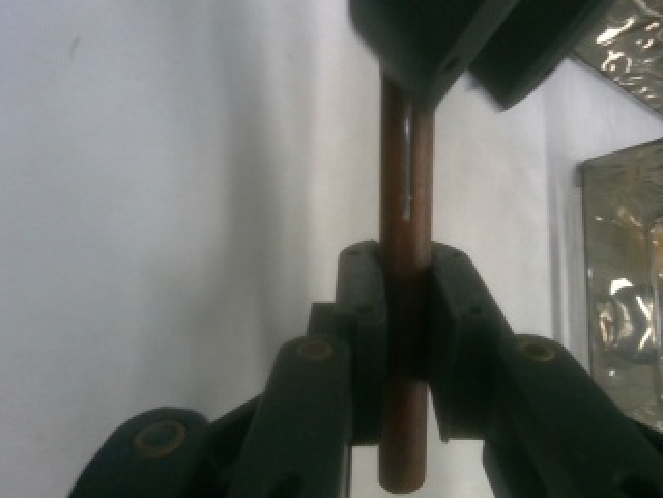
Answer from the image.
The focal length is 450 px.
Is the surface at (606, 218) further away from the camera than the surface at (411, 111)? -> yes
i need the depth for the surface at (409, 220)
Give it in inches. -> 3.2 in from the camera.
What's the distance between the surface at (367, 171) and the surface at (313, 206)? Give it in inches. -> About 1.0 in.
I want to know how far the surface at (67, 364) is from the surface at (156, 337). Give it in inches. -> Estimated: 0.7 in.
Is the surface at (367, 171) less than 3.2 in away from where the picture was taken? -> no
